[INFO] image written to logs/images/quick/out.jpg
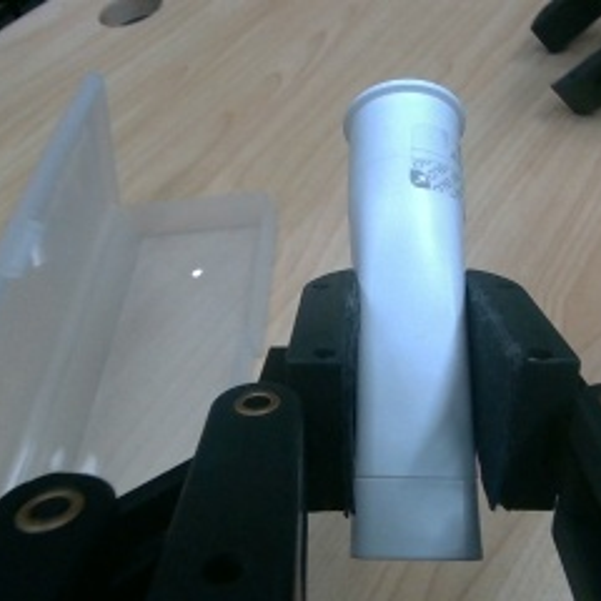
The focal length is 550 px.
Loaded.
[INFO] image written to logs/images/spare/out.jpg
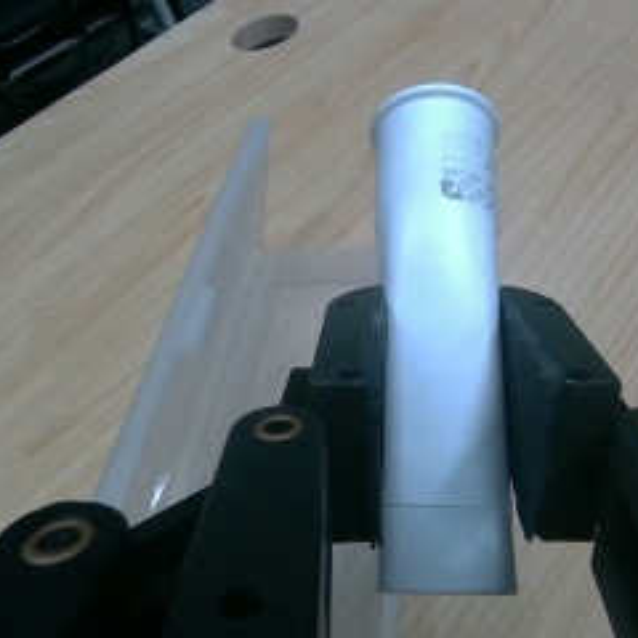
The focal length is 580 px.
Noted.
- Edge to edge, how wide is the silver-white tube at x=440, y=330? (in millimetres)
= 18
